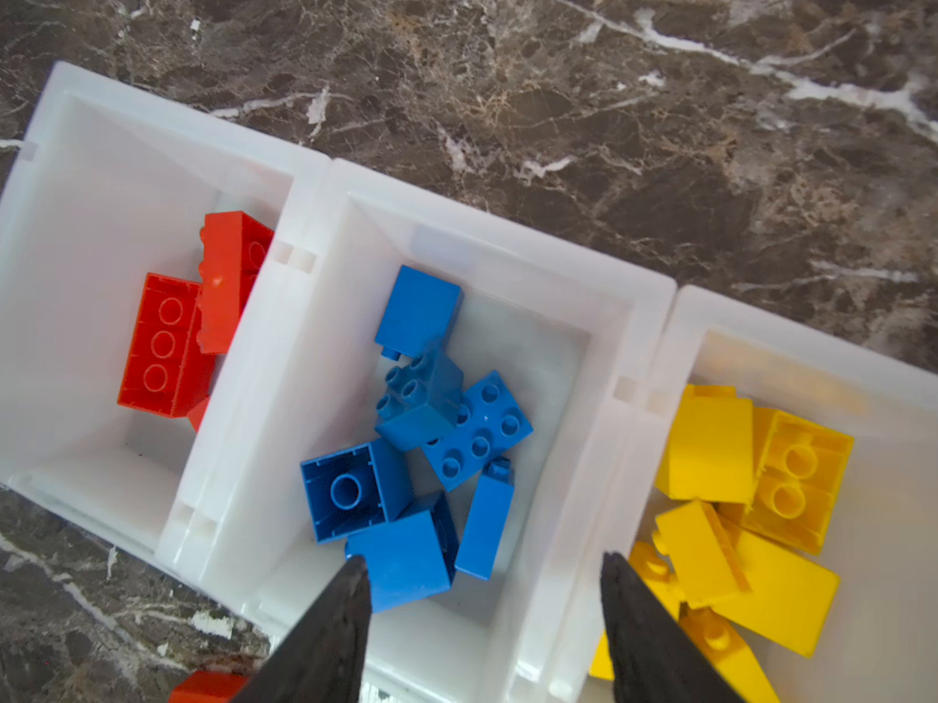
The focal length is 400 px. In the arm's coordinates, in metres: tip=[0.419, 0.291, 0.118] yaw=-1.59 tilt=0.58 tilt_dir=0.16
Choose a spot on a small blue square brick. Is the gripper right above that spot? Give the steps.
Small blue square brick: pixel (410, 550)
Spot straight below the gripper: (500, 499)
Offset right in the image ≈ -0.039 m
Offset up in the image ≈ -0.021 m
Image right, in the arm's axes = (cos(yaw), sin(yaw)) = (cos(-1.59), sin(-1.59)) = (-0.019, -1.000)
Image up, in the arm's axes = (-sin(yaw), cos(yaw)) = (1.000, -0.019)
Move = offset right × image right + offset up × image up = -0.039 × (-0.019, -1.000) + (-0.021) × (1.000, -0.019) = (-0.020, 0.039) m
Goal = tip + move = (0.419, 0.291) + (-0.020, 0.039) = (0.399, 0.330) m
Distance to move = √((-0.020)² + 0.039²) = 0.044 m
Lined up (within 0.02 m)? 0.044 ≥ 0.02, so no
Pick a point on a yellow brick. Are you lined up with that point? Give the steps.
Yellow brick: pixel (706, 457)
Spot straight below the gripper: (500, 499)
Offset right in the image ≈ 0.082 m
Offset up in the image ≈ 0.017 m
Image right, in the arm's axes = (cos(yaw), sin(yaw)) = (cos(-1.59), sin(-1.59)) = (-0.019, -1.000)
Image up, in the arm's axes = (-sin(yaw), cos(yaw)) = (1.000, -0.019)
Move = offset right × image right + offset up × image up = 0.082 × (-0.019, -1.000) + 0.017 × (1.000, -0.019) = (0.015, -0.082) m
Goal = tip + move = (0.419, 0.291) + (0.015, -0.082) = (0.434, 0.209) m
Distance to move = √(0.015² + (-0.082)²) = 0.083 m
Lined up (within 0.02 m)? 0.083 ≥ 0.02, so no
